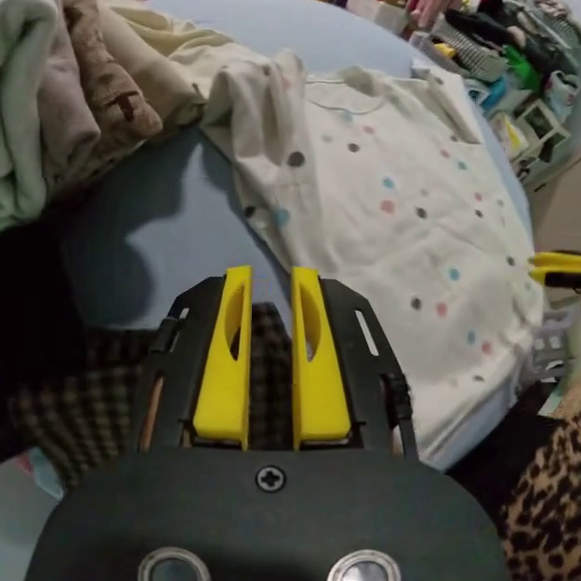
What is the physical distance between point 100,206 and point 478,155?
75.7 cm

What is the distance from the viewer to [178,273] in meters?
0.302

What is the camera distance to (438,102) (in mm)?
468

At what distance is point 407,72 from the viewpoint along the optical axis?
0.504 meters

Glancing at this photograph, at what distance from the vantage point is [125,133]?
0.166 meters

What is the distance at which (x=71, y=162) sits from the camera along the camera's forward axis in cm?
15.4

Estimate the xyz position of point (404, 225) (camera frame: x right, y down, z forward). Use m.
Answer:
(0.177, -0.097, 0.376)

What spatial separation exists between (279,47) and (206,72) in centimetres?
25.7

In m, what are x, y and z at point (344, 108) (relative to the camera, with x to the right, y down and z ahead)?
(0.107, -0.337, 0.413)

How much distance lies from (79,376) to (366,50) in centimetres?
85.5

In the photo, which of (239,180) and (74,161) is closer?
(74,161)

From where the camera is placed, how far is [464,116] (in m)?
0.471

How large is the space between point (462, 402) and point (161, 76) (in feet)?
1.908

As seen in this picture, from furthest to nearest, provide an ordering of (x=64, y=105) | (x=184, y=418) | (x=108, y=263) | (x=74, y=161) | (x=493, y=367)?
1. (x=493, y=367)
2. (x=108, y=263)
3. (x=74, y=161)
4. (x=64, y=105)
5. (x=184, y=418)

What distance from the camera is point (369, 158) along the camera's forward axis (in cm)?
39.3

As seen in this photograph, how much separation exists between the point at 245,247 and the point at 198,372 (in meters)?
0.266

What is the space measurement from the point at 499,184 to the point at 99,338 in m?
0.759

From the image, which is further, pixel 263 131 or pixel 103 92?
pixel 263 131

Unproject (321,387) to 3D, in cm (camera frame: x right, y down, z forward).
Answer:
(0.9, 2.9, 7.5)

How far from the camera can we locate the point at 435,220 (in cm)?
39.3

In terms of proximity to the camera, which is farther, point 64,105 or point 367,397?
point 64,105

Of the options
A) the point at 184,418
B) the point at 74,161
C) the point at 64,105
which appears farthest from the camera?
the point at 74,161

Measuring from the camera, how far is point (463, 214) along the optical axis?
16.25 inches
